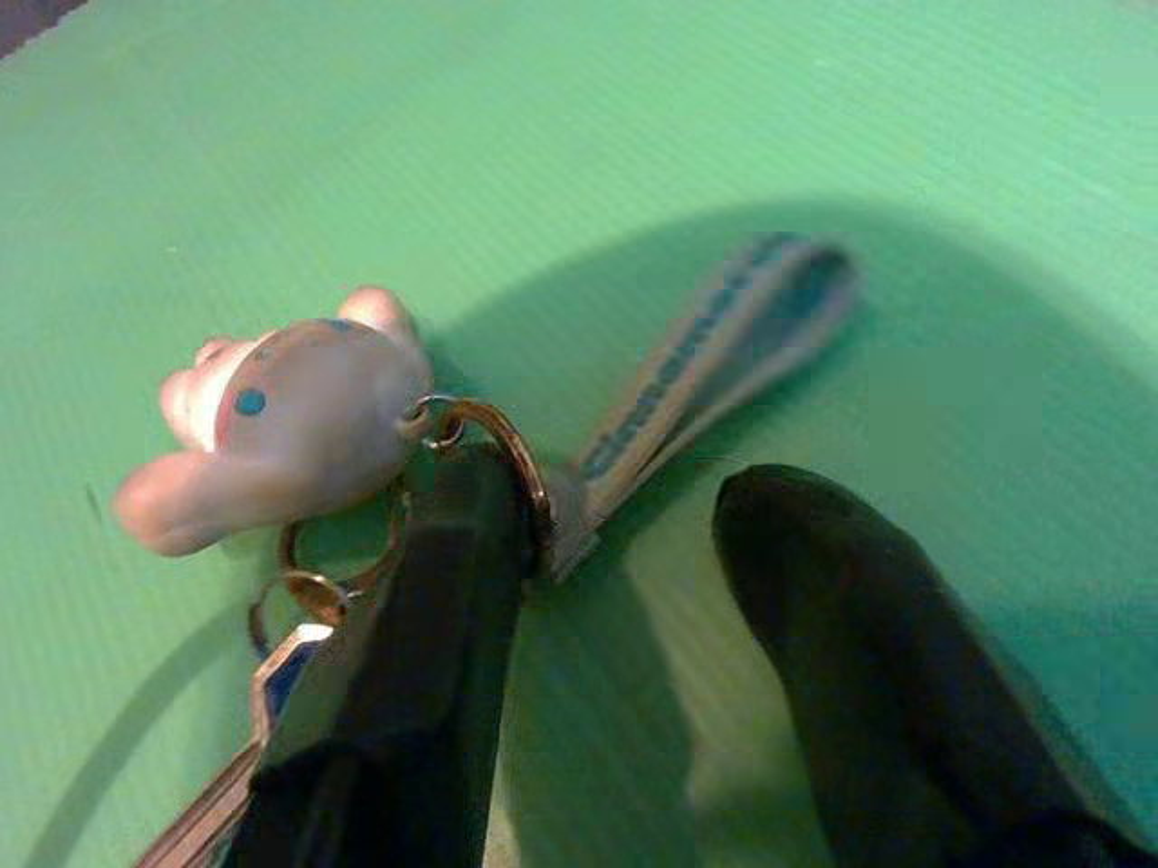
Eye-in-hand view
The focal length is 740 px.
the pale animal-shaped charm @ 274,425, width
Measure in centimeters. Approx. 2.8 cm
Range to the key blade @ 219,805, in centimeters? Approx. 10.1 cm
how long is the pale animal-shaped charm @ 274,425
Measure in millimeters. Approx. 43 mm
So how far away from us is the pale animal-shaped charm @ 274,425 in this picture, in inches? Approx. 3.9 in
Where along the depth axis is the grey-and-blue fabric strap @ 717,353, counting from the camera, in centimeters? Approx. 10.5 cm
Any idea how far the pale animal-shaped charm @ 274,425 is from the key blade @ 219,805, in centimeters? Approx. 5.3 cm
